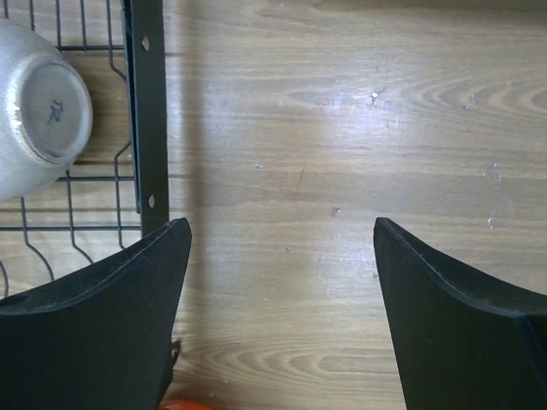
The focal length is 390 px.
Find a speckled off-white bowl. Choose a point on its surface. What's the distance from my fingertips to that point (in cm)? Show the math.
Where the fingertips would meet: pixel (279, 227), depth ≈ 14.9 cm
Speckled off-white bowl: pixel (34, 100), depth ≈ 19.7 cm
Forward = object depth − fingertip depth = 19.7 − 14.9 = 4.8 cm
Right of the fingertips ≈ -12.9 cm
Down from the fingertips ≈ -5.9 cm
Total distance = √(forward² + right² + down²) = √(4.8² + (-12.9)² + (-5.9)²) = 15.0 cm
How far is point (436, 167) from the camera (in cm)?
28.4
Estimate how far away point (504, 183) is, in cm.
28.4
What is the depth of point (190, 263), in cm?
29.9
